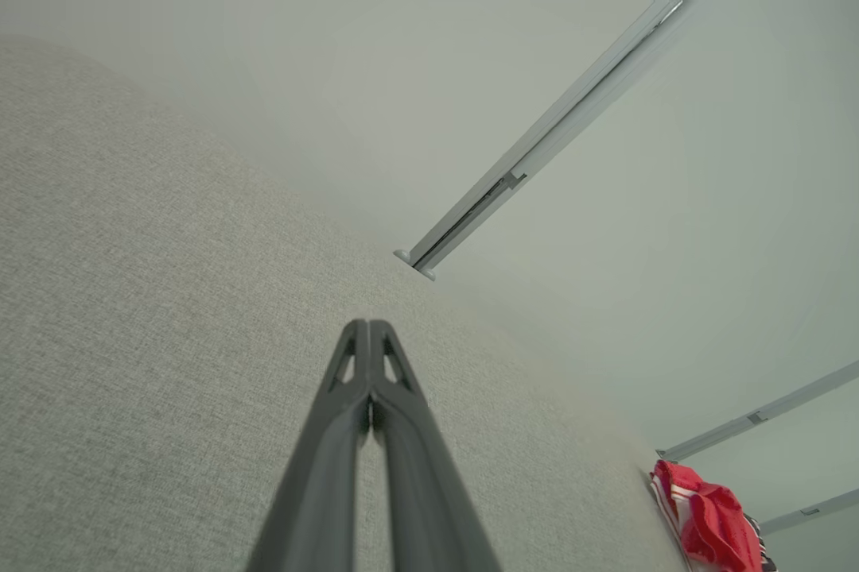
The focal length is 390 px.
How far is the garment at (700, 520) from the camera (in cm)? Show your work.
Real span: about 8.9 cm
Opposite edges: (673, 534), (739, 502)
Span in pixels = sqrt((739 - 673)^2 + (534 - 502)^2) = 73 px
Distance from the camera = focal length * real span / span in pixels = 390 * 8.9 / 73 = 47.5 cm
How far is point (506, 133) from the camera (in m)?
0.680
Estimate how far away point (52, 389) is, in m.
0.164
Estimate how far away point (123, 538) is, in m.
0.149
